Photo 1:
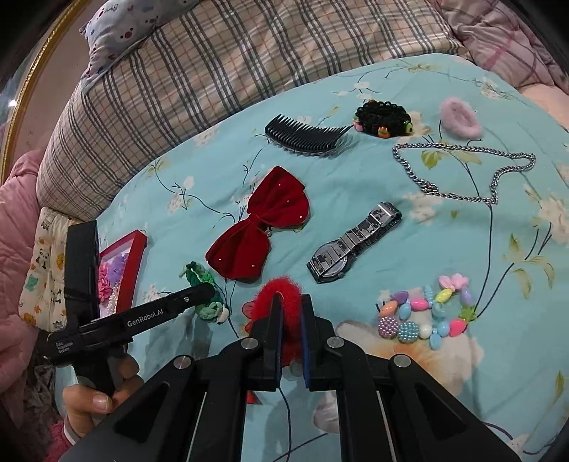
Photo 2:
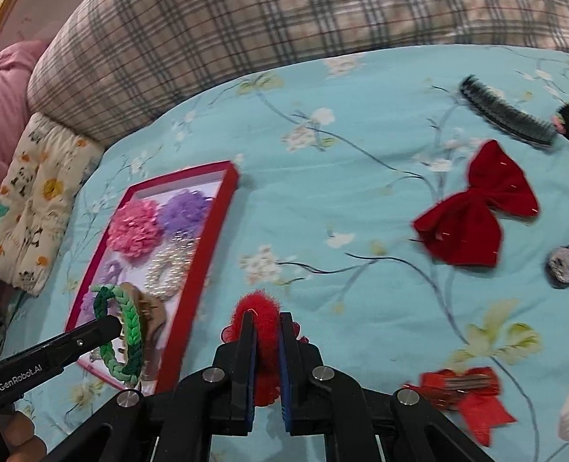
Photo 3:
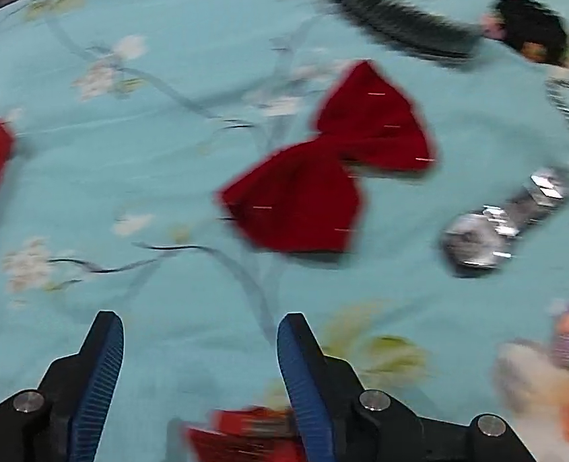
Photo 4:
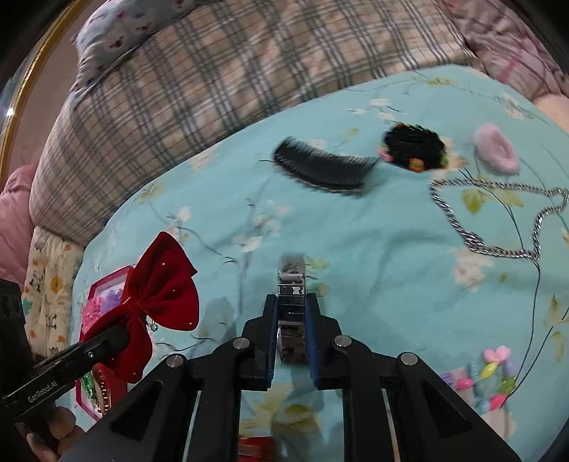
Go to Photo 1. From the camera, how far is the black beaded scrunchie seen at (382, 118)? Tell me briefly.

Around 201 millimetres.

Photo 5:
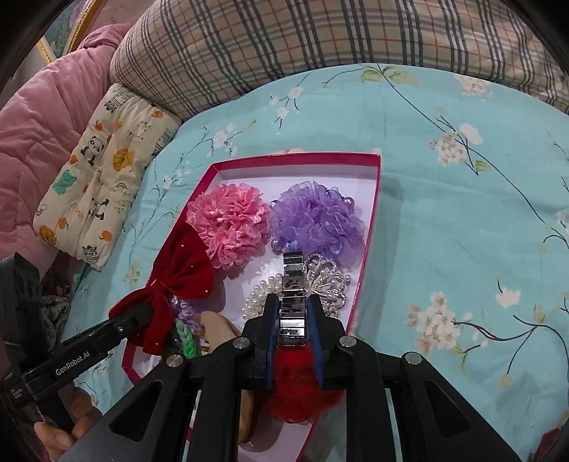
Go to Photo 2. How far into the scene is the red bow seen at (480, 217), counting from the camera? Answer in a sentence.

The red bow seen at (480, 217) sits about 178 millimetres away.

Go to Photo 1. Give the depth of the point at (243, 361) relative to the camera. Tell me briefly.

About 68 millimetres from the camera.

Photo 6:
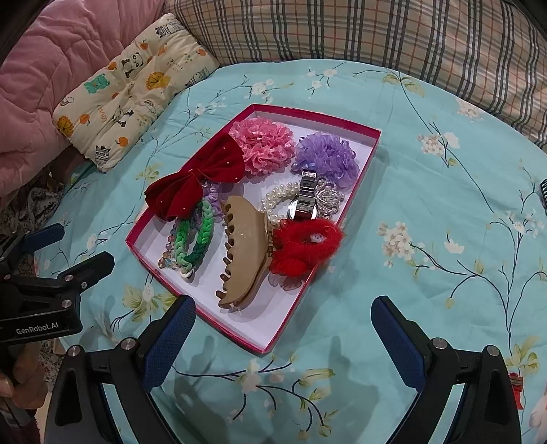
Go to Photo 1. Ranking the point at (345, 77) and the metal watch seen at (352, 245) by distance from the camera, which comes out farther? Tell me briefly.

the point at (345, 77)

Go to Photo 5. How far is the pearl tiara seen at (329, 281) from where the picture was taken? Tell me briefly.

Maybe 157 millimetres.

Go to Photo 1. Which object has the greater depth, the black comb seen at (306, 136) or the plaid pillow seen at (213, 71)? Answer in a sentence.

The more distant is the plaid pillow.

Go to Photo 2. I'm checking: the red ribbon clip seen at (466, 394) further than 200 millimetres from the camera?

no

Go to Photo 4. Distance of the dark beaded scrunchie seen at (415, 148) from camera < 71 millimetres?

no

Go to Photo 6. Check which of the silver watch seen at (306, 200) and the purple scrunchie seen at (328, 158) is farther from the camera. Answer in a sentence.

The purple scrunchie is farther.

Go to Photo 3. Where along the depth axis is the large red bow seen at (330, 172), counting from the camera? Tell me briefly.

Maybe 216 millimetres.

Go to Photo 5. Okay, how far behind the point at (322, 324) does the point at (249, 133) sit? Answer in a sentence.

The gap is 198 millimetres.

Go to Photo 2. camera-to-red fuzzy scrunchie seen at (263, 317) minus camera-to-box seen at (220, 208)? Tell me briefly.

Estimated -198 millimetres.

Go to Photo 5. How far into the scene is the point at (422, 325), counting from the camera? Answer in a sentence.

Its depth is about 126 millimetres.

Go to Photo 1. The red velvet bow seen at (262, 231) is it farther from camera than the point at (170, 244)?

no

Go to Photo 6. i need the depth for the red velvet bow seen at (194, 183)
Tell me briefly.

236 millimetres, roughly.

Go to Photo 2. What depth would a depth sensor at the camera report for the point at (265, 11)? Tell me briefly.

Roughly 343 millimetres from the viewpoint.

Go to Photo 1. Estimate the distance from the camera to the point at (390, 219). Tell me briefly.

Roughly 156 millimetres from the viewpoint.

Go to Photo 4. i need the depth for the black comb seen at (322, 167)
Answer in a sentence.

Its depth is about 224 millimetres.

